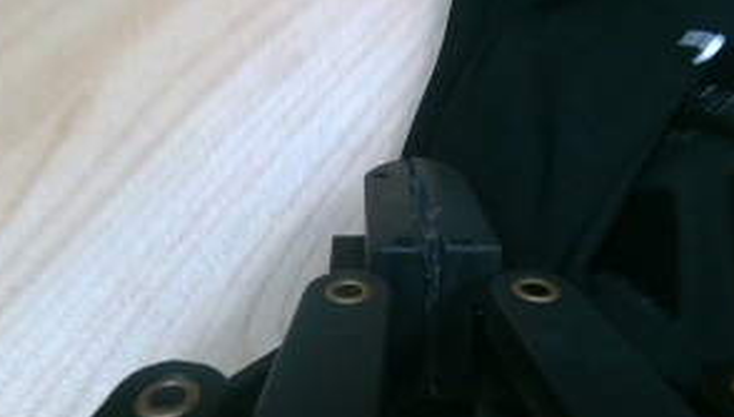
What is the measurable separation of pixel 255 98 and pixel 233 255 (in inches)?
1.80

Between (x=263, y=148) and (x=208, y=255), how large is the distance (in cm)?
3.3

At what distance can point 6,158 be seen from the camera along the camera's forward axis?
14.8cm

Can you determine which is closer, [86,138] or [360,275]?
[360,275]

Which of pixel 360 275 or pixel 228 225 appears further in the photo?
pixel 228 225

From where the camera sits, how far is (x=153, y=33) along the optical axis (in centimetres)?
16.0

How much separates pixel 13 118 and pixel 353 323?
0.131 metres

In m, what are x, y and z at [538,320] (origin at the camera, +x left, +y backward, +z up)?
(-0.023, -0.072, -0.015)

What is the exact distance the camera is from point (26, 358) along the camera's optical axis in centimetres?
13.1

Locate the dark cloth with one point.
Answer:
[640, 128]

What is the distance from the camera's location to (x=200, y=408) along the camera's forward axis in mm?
60

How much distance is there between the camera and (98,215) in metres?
0.143

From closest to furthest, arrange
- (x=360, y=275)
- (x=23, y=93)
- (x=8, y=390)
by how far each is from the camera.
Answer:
(x=360, y=275)
(x=8, y=390)
(x=23, y=93)

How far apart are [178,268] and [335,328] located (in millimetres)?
80

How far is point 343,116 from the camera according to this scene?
0.153 metres

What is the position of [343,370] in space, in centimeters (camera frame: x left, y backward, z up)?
(0.3, -6.3, -1.9)

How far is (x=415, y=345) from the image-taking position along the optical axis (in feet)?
0.301

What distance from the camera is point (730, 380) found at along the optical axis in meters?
0.062
